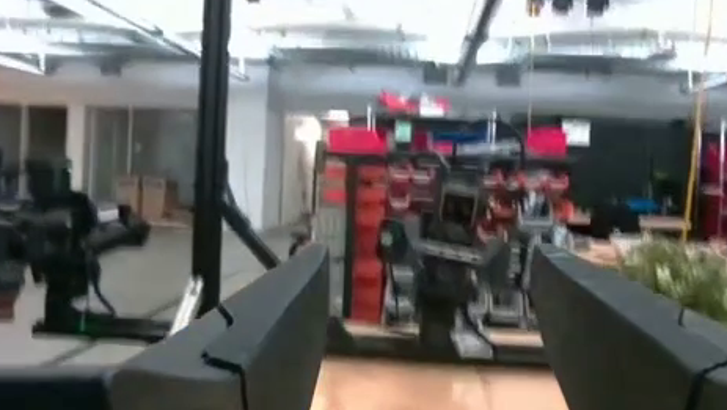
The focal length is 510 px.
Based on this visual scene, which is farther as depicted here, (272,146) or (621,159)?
(272,146)

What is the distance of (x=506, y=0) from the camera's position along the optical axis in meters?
4.175

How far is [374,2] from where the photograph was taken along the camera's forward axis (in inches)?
171.36

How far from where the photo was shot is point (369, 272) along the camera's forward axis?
2.819 metres

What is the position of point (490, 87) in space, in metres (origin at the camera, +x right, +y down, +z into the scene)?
(1.256, -1.162, 4.911)

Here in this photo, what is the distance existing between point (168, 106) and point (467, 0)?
315.9cm

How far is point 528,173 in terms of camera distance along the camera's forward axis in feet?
7.369

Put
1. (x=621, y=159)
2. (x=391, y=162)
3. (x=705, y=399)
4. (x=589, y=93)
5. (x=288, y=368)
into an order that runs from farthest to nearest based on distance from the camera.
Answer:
1. (x=589, y=93)
2. (x=621, y=159)
3. (x=391, y=162)
4. (x=288, y=368)
5. (x=705, y=399)

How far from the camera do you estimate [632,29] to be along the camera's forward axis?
4.414 meters

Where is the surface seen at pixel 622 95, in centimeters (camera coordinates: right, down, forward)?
(247.8, -105.1, 470.7)

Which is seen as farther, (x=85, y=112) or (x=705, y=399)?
(x=85, y=112)

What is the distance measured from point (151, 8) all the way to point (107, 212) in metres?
4.519

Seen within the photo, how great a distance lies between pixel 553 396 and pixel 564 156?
1775 millimetres

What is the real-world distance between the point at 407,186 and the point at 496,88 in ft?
9.251

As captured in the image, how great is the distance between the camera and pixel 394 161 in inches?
99.71

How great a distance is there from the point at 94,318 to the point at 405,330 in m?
0.513

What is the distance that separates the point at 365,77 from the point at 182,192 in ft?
7.275

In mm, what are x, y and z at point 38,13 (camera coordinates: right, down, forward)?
(-3084, -1821, 4781)

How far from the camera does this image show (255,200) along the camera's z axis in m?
5.241

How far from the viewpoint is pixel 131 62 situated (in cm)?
524.5

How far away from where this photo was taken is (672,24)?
4306mm

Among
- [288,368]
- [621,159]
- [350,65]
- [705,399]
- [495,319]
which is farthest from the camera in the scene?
[350,65]

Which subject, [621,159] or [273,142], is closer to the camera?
[621,159]
